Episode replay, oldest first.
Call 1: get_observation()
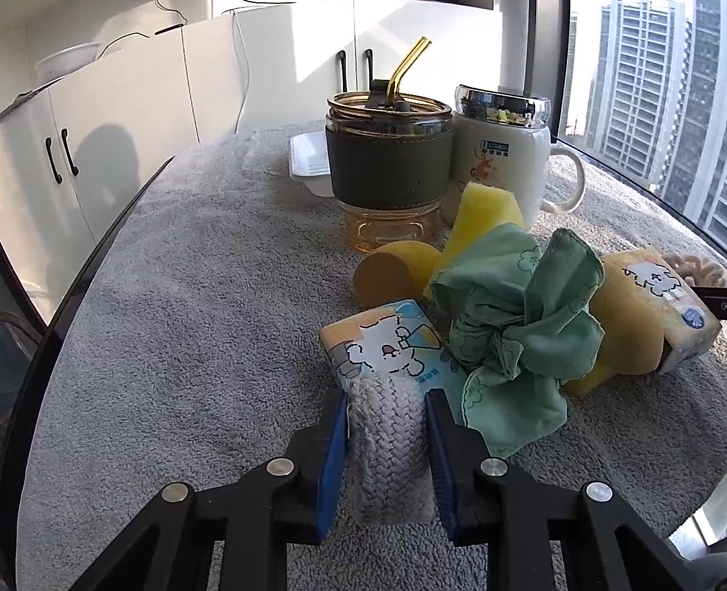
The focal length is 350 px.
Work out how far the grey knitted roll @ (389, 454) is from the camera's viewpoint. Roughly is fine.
0.10 m

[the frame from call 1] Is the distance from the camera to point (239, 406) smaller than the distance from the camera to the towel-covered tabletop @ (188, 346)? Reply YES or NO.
YES

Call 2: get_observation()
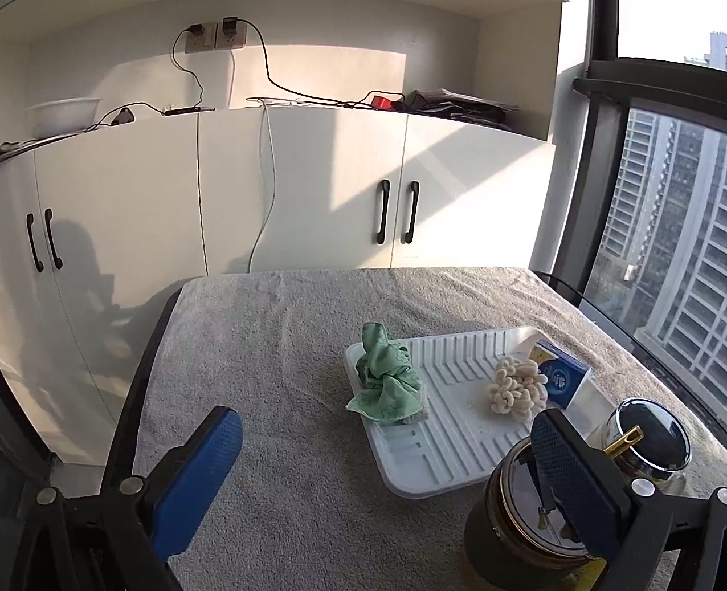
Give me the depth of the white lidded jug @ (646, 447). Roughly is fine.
0.16 m

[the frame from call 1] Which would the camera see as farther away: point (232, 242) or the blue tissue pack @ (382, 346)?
point (232, 242)

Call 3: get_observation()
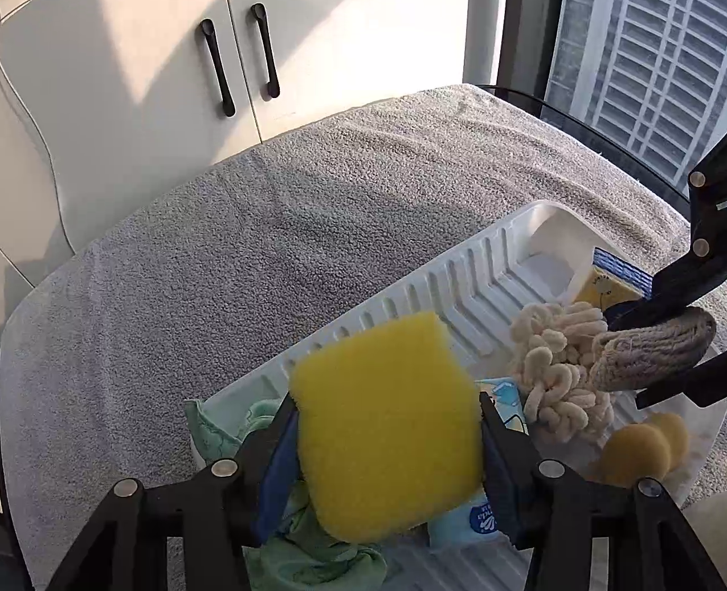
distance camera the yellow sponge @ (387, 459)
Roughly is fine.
0.09 m

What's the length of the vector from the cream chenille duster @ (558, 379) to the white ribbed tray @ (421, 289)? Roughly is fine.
0.09 m

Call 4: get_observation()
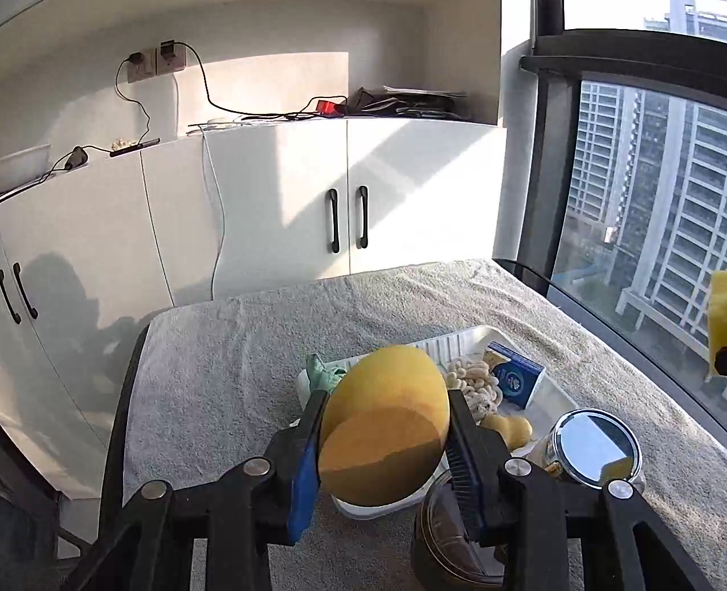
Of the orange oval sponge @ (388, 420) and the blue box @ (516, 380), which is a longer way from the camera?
the blue box

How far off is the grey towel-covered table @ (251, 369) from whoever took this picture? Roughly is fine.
0.44 m

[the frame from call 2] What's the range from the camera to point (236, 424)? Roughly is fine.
0.11 m

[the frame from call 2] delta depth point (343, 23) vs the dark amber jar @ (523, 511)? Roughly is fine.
0.66 m

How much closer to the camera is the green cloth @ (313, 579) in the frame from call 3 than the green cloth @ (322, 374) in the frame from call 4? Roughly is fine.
0.25 m

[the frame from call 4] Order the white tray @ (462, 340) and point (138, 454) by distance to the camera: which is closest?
point (138, 454)

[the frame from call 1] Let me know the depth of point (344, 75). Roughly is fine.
0.69 m

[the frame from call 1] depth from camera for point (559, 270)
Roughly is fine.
0.11 m

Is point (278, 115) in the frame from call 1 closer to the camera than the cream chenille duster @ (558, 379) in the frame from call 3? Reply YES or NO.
NO

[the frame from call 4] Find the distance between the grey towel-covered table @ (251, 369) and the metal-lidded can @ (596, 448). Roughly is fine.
0.40 m

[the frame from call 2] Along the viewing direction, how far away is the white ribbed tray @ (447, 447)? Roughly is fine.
0.30 m

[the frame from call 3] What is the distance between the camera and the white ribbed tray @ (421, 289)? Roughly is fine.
0.19 m

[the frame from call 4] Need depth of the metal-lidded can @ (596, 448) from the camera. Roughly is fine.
0.18 m

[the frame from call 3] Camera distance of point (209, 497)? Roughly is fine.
0.06 m

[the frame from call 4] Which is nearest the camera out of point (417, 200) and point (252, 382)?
point (252, 382)

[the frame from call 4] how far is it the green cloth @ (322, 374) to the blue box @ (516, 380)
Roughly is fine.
0.21 m

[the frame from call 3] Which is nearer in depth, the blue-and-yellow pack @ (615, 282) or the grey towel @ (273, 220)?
the blue-and-yellow pack

